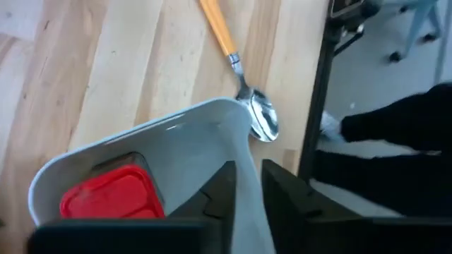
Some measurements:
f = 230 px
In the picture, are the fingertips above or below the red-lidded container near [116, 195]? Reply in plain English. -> The fingertips appear above the red-lidded container near [116, 195] in the picture.
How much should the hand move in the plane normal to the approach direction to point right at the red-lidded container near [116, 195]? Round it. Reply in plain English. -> 7 centimeters left and 2 centimeters down to line up with the red-lidded container near [116, 195].
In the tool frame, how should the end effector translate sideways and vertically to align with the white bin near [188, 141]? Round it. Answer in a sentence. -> In the tool frame, pointing the fingers straight at the white bin near [188, 141] calls for a shift of 5 centimeters left and 3 centimeters down.
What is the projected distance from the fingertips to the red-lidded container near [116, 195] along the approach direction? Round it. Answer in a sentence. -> It's 1 centimeter.
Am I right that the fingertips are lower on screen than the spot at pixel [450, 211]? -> No.
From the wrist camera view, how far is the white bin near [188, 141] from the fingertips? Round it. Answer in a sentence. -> I'd put it at 13 centimeters.
